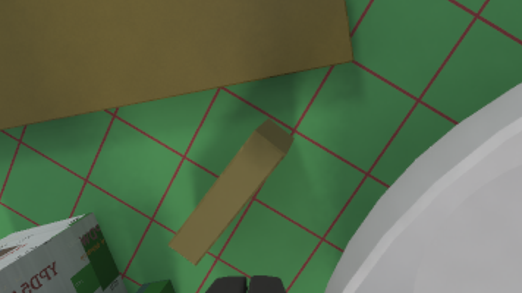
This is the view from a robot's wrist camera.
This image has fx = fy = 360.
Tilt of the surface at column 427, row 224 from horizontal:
36°
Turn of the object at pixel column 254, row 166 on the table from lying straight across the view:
53°
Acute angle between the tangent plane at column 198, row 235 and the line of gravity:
90°
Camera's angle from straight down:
17°
